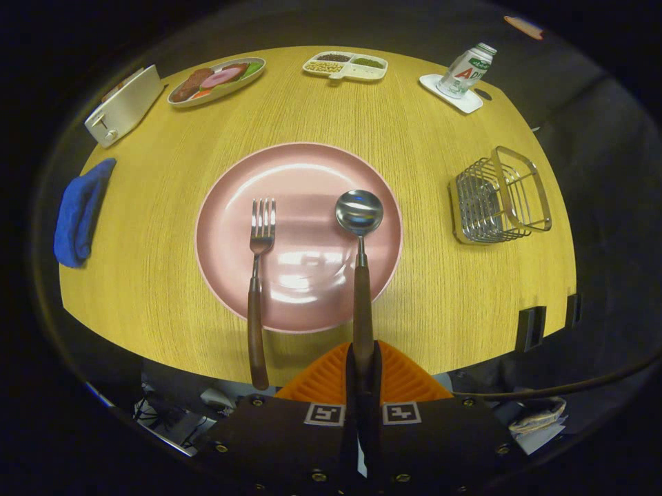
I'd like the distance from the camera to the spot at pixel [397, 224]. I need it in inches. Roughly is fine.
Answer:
Close to 8 inches.
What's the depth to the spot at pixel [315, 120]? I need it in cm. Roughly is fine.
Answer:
Estimated at 26 centimetres.
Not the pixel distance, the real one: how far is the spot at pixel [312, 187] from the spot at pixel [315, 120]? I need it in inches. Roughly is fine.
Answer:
5 inches or so.
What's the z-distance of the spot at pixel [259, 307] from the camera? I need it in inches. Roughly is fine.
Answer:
That's 7 inches.
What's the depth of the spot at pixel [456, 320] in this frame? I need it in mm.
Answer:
Roughly 218 millimetres.
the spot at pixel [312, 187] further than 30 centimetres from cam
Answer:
No.
